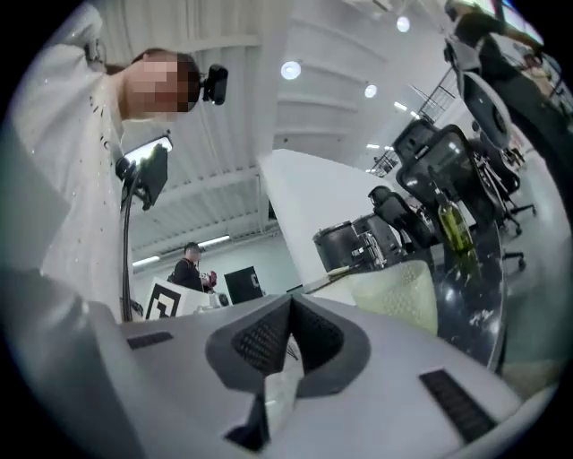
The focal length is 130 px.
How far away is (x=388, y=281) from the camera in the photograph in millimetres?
334

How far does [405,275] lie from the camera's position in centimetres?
29.9

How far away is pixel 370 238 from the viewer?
60.5 cm
